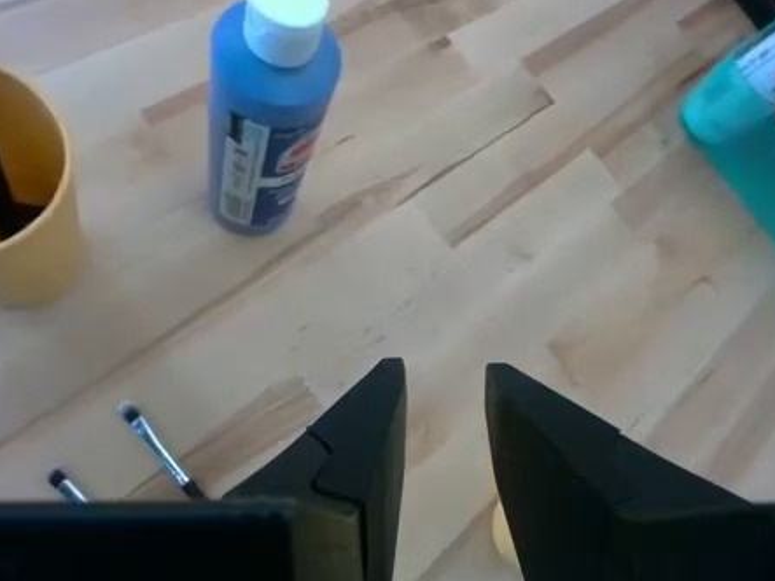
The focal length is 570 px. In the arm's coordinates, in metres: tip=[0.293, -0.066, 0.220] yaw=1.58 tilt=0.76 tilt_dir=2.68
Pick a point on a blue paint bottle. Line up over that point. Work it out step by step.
Blue paint bottle: pixel (268, 114)
Where the gripper would land: (252, 436)
Gap right in the picture ≈ -0.024 m (measured parallel to the ground, though from here the point appears right of the landing spot)
Gap up in the picture ≈ 0.114 m
Picture right, in the arm's axes = (cos(yaw), sin(yaw)) = (cos(1.58), sin(1.58)) = (-0.009, 1.000)
Picture up, in the arm's axes = (-sin(yaw), cos(yaw)) = (-1.000, -0.009)
Move = gap right * picture right + gap up * picture up = -0.024 * (-0.009, 1.000) + 0.114 * (-1.000, -0.009) = (-0.114, -0.025) m
New position = tip + move = (0.293, -0.066) + (-0.114, -0.025) = (0.179, -0.091) m
Distance to move = sqrt((-0.114)^2 + (-0.025)^2) = 0.117 m
Lined up to begin with (within 0.02 m)? 0.117 >= 0.02, so no
